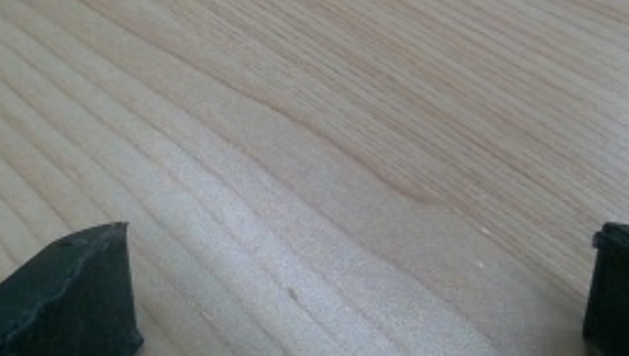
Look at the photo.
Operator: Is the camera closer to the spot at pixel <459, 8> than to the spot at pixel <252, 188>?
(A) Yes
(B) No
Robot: B
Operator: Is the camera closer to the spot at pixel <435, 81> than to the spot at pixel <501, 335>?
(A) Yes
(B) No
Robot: B
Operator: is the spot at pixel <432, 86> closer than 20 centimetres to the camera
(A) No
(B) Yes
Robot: B
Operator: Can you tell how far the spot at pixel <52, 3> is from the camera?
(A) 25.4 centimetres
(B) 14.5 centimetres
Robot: B
